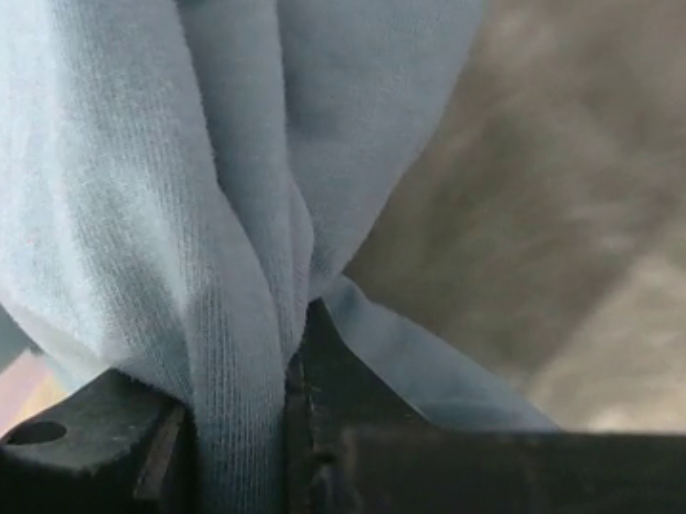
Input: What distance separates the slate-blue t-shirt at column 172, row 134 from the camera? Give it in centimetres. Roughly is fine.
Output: about 10 cm
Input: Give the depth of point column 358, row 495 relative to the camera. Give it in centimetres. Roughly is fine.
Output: about 4 cm
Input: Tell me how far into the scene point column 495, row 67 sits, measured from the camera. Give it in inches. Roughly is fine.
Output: about 10 in
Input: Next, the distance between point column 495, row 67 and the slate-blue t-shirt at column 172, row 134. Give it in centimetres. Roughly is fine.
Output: about 16 cm
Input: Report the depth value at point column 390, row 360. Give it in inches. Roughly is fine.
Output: about 8 in
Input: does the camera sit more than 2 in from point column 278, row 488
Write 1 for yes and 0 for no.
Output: 1
